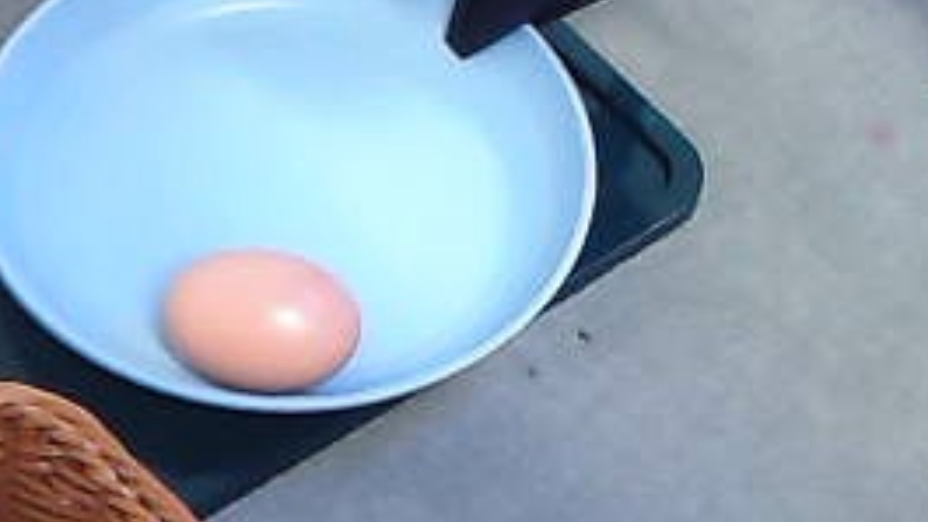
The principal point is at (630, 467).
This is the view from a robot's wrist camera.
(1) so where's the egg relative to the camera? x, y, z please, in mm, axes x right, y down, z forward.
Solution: (-111, -44, 480)
